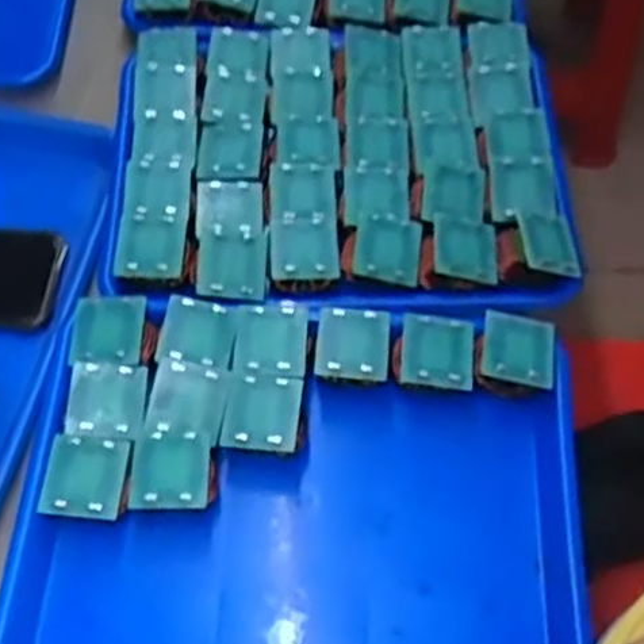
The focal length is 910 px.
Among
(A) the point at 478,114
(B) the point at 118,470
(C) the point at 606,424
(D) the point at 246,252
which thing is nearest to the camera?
(B) the point at 118,470

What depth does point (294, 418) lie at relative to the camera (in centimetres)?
55.1

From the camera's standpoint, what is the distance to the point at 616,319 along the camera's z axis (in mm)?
1647

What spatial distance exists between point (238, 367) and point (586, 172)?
137.0cm

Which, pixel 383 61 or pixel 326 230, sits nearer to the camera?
pixel 326 230

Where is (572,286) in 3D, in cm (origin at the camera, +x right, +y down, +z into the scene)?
(17.1, -2.5, 61.9)

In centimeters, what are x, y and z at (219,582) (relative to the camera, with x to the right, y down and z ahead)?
(-6.0, 15.4, 54.5)

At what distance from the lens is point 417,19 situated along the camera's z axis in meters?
0.76

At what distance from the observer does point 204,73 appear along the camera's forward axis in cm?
70.8

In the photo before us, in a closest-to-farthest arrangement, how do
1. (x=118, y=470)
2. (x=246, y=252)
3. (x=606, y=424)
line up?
1. (x=118, y=470)
2. (x=246, y=252)
3. (x=606, y=424)

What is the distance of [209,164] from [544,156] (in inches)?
9.43

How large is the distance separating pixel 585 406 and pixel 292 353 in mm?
374

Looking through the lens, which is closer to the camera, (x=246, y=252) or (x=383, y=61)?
(x=246, y=252)

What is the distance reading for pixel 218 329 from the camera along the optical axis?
1.906 ft

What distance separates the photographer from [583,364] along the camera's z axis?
86.5cm

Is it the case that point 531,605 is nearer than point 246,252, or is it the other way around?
point 531,605

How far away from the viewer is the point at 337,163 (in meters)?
0.65

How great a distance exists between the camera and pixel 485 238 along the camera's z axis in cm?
62.7

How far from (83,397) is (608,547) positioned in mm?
473

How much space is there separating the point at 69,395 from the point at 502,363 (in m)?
0.27

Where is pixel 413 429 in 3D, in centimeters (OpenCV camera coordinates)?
(6.0, 7.0, 59.6)

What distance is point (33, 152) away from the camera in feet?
2.33

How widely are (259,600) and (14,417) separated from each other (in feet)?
0.63
